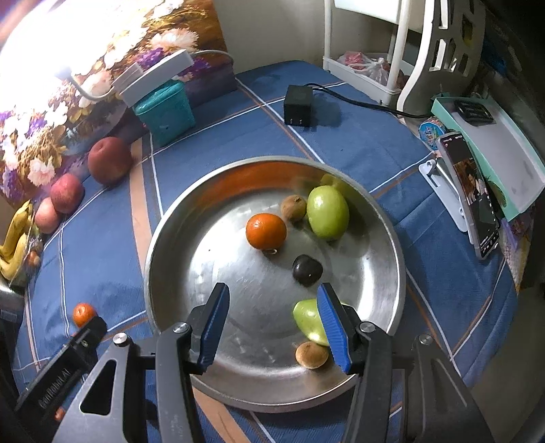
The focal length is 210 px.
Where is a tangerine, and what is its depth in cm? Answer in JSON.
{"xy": [266, 231], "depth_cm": 17.7}
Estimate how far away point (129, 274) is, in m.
0.20
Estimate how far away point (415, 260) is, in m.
0.18
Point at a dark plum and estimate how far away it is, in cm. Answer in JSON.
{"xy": [307, 270], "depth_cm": 17.5}
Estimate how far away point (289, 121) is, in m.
0.27
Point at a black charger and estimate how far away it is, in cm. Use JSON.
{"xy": [299, 104], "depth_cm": 23.8}
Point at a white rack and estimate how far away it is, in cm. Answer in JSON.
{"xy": [361, 72], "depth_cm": 32.6}
